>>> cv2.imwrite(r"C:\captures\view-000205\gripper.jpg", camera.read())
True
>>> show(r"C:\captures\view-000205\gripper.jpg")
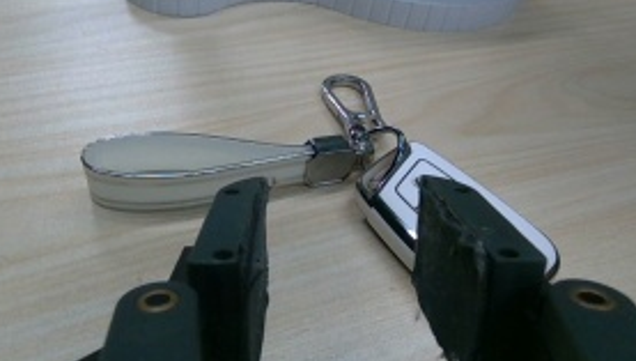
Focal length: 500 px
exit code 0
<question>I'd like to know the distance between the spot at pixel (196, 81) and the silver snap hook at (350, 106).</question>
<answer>0.066 m</answer>
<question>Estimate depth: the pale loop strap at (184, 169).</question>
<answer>0.154 m</answer>
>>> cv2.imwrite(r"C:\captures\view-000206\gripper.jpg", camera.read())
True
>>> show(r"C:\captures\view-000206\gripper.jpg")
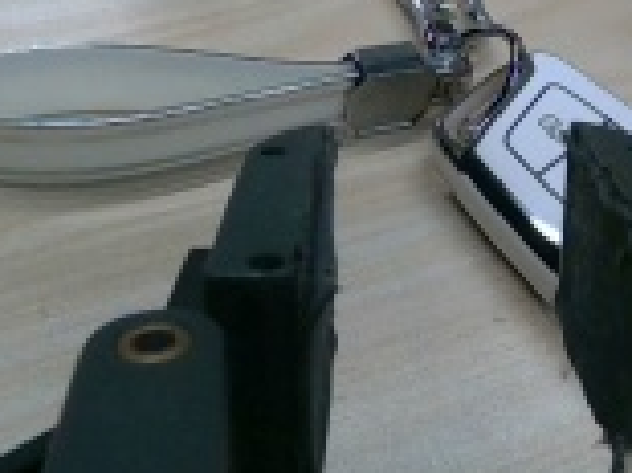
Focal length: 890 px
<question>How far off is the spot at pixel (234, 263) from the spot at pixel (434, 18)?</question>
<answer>0.125 m</answer>
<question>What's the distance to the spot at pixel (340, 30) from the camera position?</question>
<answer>0.192 m</answer>
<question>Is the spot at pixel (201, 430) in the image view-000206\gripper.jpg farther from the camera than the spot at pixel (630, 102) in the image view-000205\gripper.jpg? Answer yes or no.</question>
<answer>No</answer>
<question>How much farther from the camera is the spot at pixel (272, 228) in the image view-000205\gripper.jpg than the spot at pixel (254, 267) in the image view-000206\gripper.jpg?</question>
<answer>0.085 m</answer>
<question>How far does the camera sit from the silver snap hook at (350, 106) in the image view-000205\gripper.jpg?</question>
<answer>0.213 m</answer>
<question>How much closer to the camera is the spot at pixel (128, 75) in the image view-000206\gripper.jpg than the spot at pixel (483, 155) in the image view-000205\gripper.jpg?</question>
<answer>0.050 m</answer>
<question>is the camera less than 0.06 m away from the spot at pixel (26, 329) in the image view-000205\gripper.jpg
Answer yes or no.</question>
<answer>No</answer>
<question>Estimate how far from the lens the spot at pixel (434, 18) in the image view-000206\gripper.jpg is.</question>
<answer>0.186 m</answer>
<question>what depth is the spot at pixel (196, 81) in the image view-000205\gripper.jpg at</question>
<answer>0.210 m</answer>
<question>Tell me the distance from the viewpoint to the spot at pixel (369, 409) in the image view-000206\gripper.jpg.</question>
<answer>0.141 m</answer>
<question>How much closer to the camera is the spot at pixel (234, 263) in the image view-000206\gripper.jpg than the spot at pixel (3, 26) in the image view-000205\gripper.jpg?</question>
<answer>0.141 m</answer>
